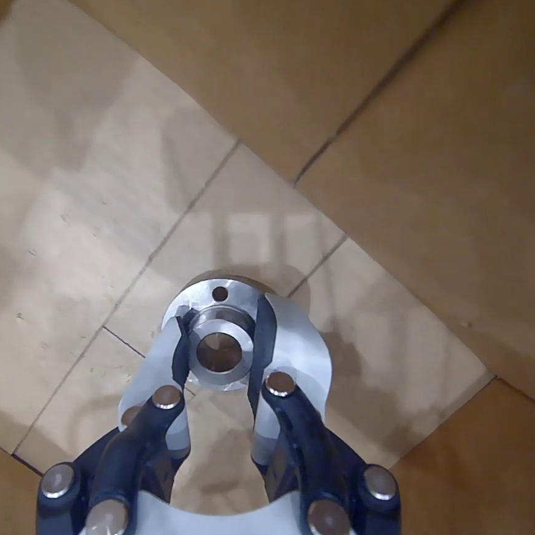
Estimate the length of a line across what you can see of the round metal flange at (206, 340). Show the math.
True size ~ 4.7 cm
Edges: (196, 383), (223, 276)
Size in the image = sqrt((223 - 196)**2 + (383 - 276)**2) = 110 px
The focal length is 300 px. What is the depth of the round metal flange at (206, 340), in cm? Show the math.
Depth = focal length * true size / size in the image = 300 * 4.7 / 110 = 12.8 cm
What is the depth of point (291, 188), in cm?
13.1
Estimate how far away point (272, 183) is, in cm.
13.1
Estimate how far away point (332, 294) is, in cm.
14.3
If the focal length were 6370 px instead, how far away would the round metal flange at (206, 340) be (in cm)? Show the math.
Depth = focal length * true size / size in the image = 6370 * 4.7 / 110 = 272.2 cm
